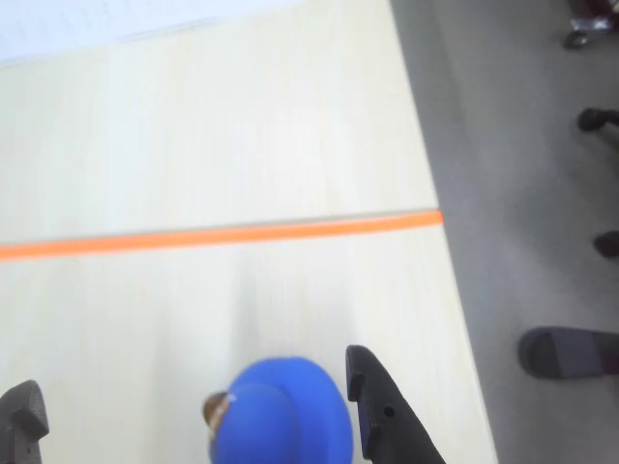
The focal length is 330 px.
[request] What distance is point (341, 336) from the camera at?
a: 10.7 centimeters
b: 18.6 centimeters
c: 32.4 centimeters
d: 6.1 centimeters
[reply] b: 18.6 centimeters
